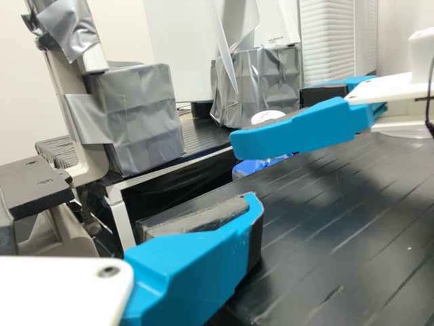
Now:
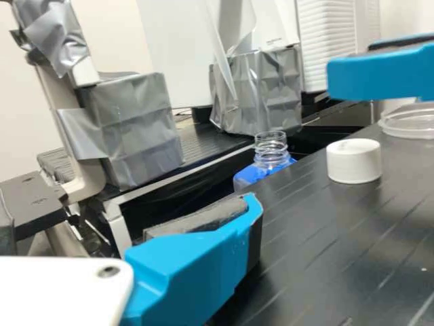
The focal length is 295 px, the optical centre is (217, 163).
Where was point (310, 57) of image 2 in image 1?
[310, 57]
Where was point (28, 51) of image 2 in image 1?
[39, 35]
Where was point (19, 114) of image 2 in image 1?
[18, 102]
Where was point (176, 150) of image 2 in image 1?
[178, 140]
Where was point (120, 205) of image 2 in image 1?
[122, 190]
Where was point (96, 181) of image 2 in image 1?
[99, 166]
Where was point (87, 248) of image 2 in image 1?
[89, 231]
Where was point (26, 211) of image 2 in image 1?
[33, 190]
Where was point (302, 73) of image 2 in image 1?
[302, 72]
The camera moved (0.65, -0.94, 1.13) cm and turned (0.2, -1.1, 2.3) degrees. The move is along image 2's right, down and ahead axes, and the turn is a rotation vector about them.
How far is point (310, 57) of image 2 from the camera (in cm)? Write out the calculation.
In image 1: (310, 57)
Lens distortion: small
With the camera's turn undone = (310, 57) rotated by (-0.2, 1.1, -2.3) degrees = (312, 54)
Shift in y = 54 - 57 = -3 px, too small to triangulate
Depth by eye ≈ 46.5 cm
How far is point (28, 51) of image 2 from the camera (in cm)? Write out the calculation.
In image 1: (39, 35)
Lens distortion: small
With the camera's turn undone = (39, 35) rotated by (-0.2, 1.1, -2.3) degrees = (42, 45)
Shift in x = 42 - 28 = 14 px
Pixels from centre = 42 - 217 = -175 px
Depth = (focal length · move right - pixels from centre · move ahead) / shift = (295 · 0.65 - (-175) · 1.13) / 14 = (191.75 - (-197.75)) / 14 = 389.5 / 14 = 27.8 cm
